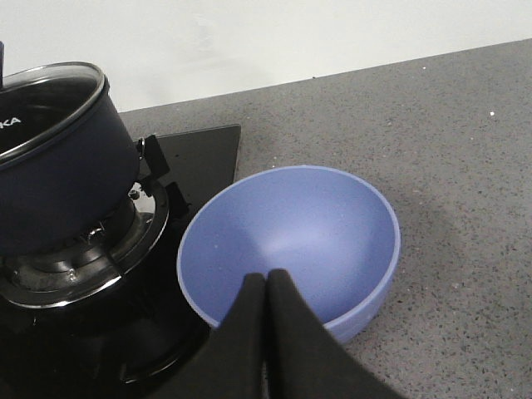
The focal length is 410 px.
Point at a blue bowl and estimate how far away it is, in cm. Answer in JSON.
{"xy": [314, 222], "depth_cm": 35.4}
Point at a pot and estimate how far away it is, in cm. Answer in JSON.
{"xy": [69, 154], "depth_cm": 29.9}
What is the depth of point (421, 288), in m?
0.31
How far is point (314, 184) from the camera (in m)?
0.33
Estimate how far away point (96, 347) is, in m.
0.32
